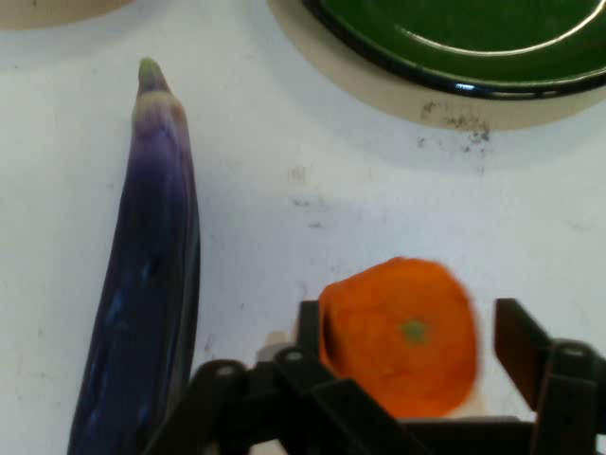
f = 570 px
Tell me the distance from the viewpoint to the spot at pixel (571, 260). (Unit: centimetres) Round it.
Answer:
27 cm
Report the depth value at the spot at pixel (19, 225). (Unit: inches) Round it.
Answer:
11 in
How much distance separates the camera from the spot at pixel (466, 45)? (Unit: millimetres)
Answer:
286 mm
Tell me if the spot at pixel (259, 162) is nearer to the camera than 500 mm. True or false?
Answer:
true
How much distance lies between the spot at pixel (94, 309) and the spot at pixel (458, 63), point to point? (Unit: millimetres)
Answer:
209 mm
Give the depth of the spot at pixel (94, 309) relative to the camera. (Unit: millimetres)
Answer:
263 mm
